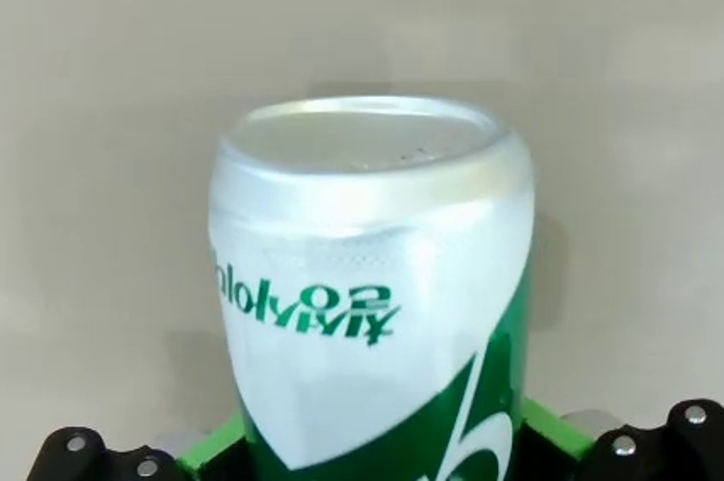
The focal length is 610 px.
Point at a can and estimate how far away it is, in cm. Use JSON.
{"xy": [372, 217], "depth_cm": 7.0}
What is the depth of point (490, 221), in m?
0.075
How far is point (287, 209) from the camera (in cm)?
7.2
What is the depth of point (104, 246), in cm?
13.2
